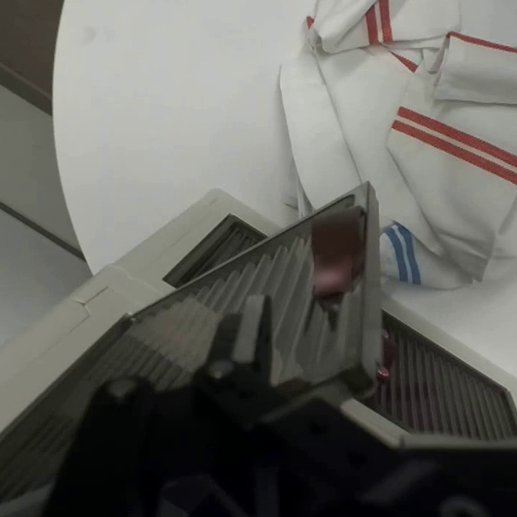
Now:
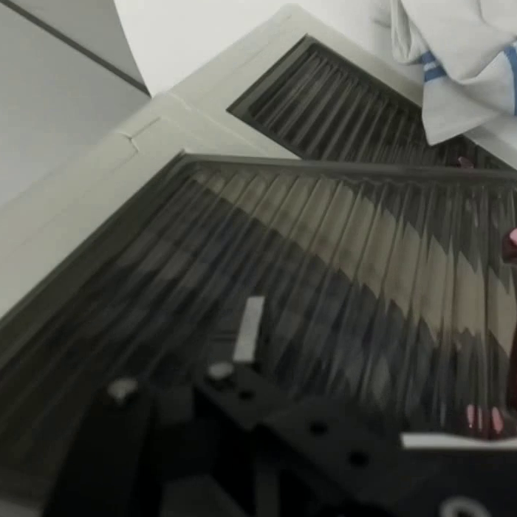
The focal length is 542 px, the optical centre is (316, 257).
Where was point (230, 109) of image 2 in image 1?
[165, 278]
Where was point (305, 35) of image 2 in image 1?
[228, 215]
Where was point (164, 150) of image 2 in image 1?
[111, 313]
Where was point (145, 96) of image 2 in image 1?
[75, 258]
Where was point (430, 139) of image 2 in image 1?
hidden
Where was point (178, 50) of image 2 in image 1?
[114, 222]
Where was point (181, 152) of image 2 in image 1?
[125, 315]
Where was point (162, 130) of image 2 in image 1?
[109, 296]
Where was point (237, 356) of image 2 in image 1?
on the gripper
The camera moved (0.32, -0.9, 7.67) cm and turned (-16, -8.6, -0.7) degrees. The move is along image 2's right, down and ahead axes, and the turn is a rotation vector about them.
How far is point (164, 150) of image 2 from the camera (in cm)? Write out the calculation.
Same point in image 1: (111, 313)
Lens distortion: small
With the camera's turn undone = (111, 313) rotated by (16, 8.6, 0.7) degrees = (199, 159)
Parallax in x = 199 - 164 = 35 px
Pixels from centre = 199 - 316 = -117 px
Depth = (focal length * move right - pixels from centre * move ahead) / parallax = (542 * 0.32 - (-117) * 7.67) / 35 = (173.44 - (-897.39)) / 35 = 1070.83 / 35 = 30.6 cm
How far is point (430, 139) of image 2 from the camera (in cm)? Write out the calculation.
Same point in image 1: hidden, so can't triangulate
Estimated depth ≈ 49.1 cm
